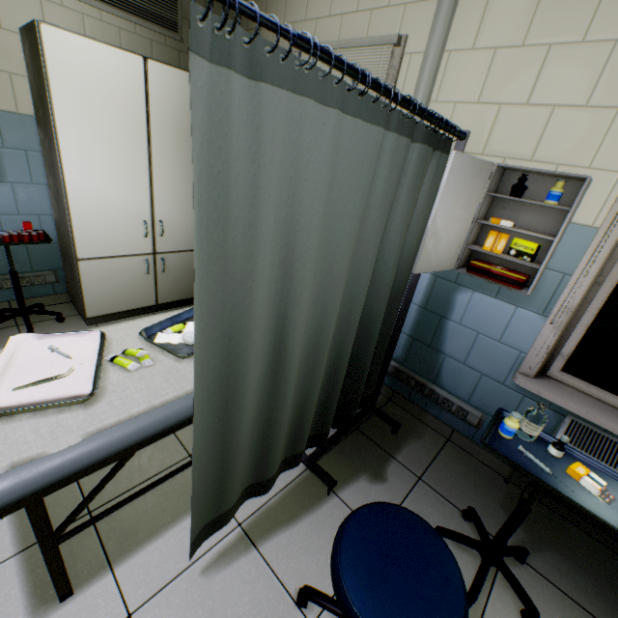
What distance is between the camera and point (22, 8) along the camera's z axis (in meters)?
2.13

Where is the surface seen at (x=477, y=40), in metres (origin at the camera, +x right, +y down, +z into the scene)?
(0.92, -1.47, 1.68)

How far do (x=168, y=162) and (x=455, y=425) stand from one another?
10.2 feet

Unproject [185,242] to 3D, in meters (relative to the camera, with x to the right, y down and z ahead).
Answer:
(-1.22, -0.65, 3.06)

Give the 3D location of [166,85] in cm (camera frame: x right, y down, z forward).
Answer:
(-111, -174, 241)

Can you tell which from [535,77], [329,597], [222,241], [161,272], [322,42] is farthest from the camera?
[161,272]

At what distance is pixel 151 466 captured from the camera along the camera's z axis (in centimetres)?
172

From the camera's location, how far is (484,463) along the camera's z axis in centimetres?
213

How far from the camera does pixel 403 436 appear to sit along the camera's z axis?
7.32 ft

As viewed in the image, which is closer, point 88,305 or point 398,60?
point 398,60

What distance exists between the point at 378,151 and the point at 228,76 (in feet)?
2.02

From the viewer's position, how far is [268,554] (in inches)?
56.7

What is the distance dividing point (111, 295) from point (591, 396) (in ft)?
11.7

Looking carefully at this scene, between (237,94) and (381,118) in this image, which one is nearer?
(237,94)

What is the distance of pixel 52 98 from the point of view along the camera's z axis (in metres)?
2.00

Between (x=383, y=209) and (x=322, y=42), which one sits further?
(x=322, y=42)

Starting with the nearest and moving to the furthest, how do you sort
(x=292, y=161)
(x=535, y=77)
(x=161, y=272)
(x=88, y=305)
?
(x=292, y=161)
(x=535, y=77)
(x=88, y=305)
(x=161, y=272)

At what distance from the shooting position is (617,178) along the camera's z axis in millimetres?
1437

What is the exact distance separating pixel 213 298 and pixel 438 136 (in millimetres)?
1226

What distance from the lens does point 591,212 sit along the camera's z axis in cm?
152

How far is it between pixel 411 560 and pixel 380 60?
8.60 ft

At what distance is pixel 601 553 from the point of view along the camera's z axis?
1711mm

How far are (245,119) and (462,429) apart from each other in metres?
2.35
